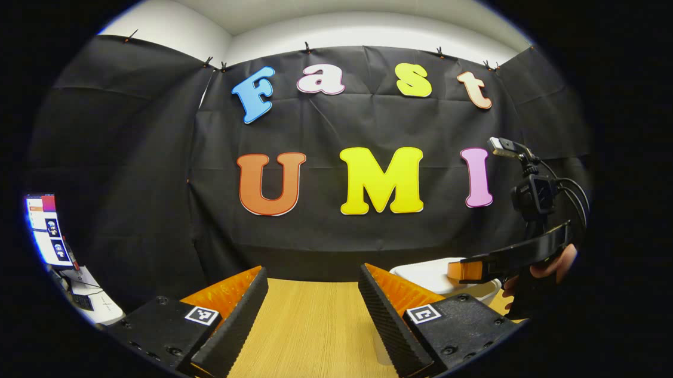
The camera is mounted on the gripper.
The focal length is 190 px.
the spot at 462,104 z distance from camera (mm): 724
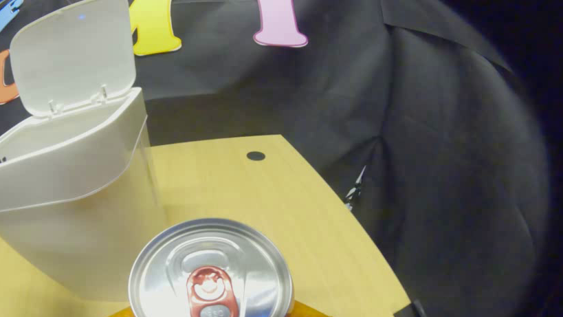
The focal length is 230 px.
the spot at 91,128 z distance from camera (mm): 217
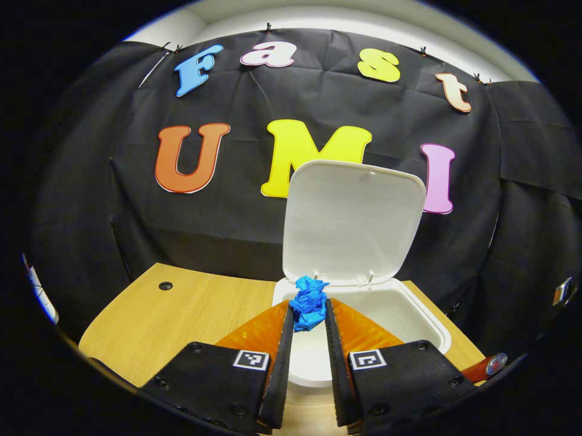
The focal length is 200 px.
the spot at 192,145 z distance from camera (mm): 589
